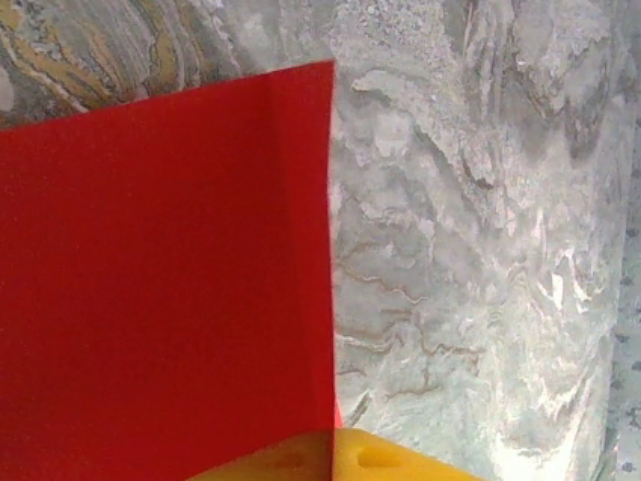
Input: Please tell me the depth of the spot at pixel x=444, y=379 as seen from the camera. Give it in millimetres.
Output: The spot at pixel x=444, y=379 sits about 245 millimetres away.
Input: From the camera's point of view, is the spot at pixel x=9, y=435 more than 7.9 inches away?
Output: No
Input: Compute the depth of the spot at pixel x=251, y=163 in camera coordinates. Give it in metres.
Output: 0.134 metres, roughly.
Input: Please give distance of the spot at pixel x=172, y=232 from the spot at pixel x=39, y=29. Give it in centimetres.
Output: The distance is about 4.3 centimetres.
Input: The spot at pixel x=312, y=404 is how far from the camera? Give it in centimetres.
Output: About 15.9 centimetres.
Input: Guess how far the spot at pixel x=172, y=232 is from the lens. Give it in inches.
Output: It's roughly 4.7 inches from the lens.
